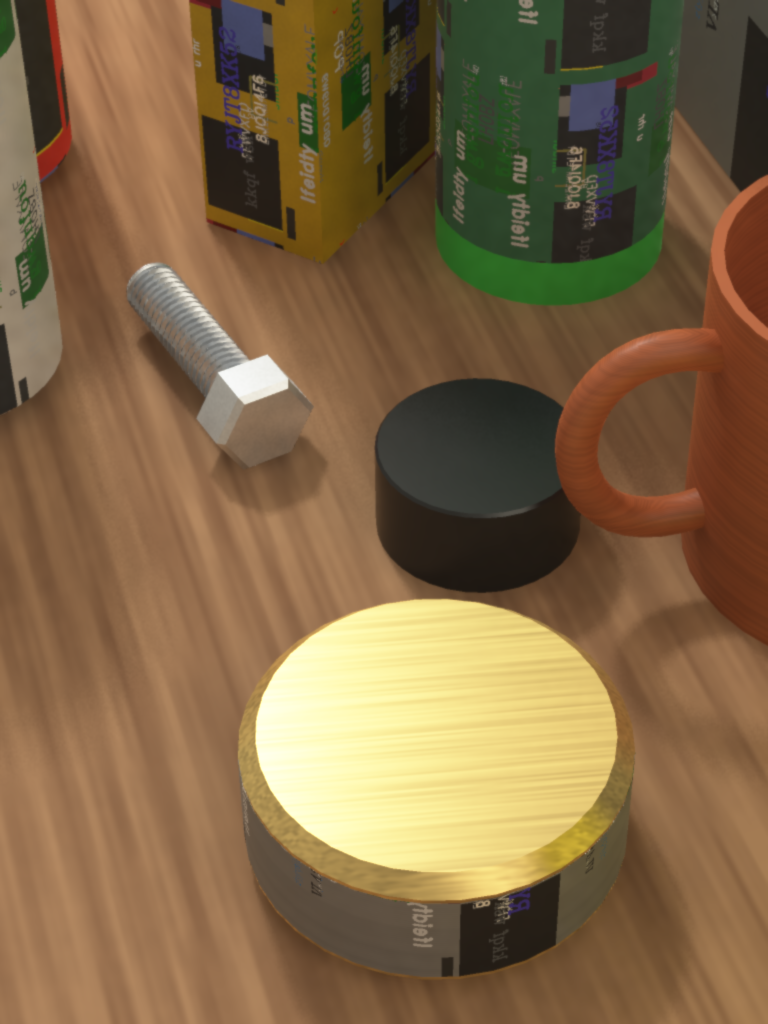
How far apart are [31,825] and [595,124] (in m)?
0.240

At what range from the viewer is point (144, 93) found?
725 millimetres

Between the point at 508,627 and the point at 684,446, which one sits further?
the point at 684,446

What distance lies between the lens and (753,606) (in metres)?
0.540

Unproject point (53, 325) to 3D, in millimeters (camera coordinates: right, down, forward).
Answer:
(-89, -50, 607)

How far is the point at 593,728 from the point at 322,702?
0.192ft

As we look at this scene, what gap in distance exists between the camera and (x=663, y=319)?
63.7 cm

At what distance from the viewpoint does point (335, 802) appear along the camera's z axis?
0.465 meters

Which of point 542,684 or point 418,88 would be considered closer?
point 542,684

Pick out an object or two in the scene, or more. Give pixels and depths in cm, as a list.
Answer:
- mug (720,429): 52.2 cm
- can (436,787): 46.8 cm

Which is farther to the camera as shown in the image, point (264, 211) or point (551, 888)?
point (264, 211)

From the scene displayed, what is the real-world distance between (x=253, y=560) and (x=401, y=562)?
38mm

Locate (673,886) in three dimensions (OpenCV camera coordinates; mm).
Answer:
(63, 82, 492)

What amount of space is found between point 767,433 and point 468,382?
97 mm

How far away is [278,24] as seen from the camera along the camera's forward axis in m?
0.608

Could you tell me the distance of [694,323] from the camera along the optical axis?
63.5 centimetres

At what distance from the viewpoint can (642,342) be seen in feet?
1.666

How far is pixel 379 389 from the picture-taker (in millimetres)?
616
